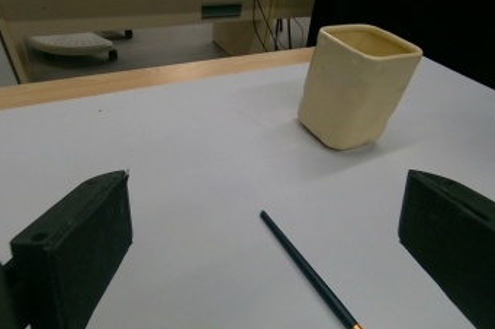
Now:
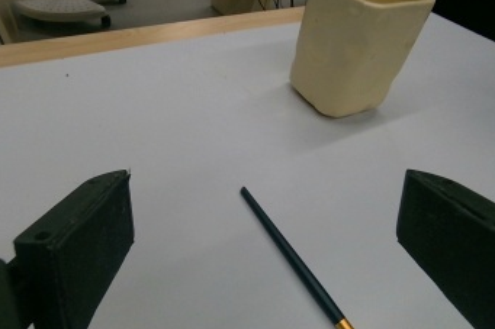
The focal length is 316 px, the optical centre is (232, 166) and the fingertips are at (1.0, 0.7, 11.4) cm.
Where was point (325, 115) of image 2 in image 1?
[331, 147]
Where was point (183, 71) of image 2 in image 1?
[202, 108]
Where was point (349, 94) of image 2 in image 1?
[351, 130]
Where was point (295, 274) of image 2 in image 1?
[309, 284]
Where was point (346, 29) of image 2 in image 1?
[348, 76]
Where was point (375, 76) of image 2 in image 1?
[374, 114]
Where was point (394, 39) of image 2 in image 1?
[389, 85]
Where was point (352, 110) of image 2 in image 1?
[354, 143]
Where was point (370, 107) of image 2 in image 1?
[370, 141]
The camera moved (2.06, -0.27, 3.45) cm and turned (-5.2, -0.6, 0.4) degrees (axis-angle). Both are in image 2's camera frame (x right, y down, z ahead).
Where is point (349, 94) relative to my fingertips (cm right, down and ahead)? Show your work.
Same point in image 1: (351, 130)
Lens distortion: small
With the camera's turn undone = (351, 130) rotated by (5.2, 0.6, -0.4) degrees = (356, 99)
Shift in x = 356 - 349 = 7 px, too small to triangulate
Depth ≈ 28.1 cm
Right of the camera = (x - centre x) · depth / focal length = (349 - 232) · 28.1 / 316 = 10.4 cm
Down from the camera = (y - centre y) · depth / focal length = (94 - 166) · 28.1 / 316 = -6.4 cm
Offset = (right, down, depth) - fingertips = (10.4, -6.4, 28.1) - (1.0, 0.7, 11.4) = (9.4, -7.1, 16.7) cm
Between the fingers? no
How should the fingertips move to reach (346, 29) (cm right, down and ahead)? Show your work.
Same point in image 1: (348, 76)
Lens distortion: small
With the camera's turn undone = (348, 76) rotated by (5.2, 0.6, -0.4) degrees = (355, 43)
Shift in y = 43 - 29 = 14 px
Pixels from centre = 43 - 166 = -123 px
Depth = (focal length · move down - pixels from centre · move ahead) / shift = (316 · (-0.27) - (-123) · 3.45) / 14 = (-85.32 - (-424.35)) / 14 = 339.03 / 14 = 24.2 cm
Right of the camera = (x - centre x) · depth / focal length = (346 - 232) · 24.2 / 316 = 8.7 cm
Down from the camera = (y - centre y) · depth / focal length = (29 - 166) · 24.2 / 316 = -10.5 cm
Offset = (right, down, depth) - fingertips = (8.7, -10.5, 24.2) - (1.0, 0.7, 11.4) = (7.7, -11.2, 12.8) cm
Between the fingers? no
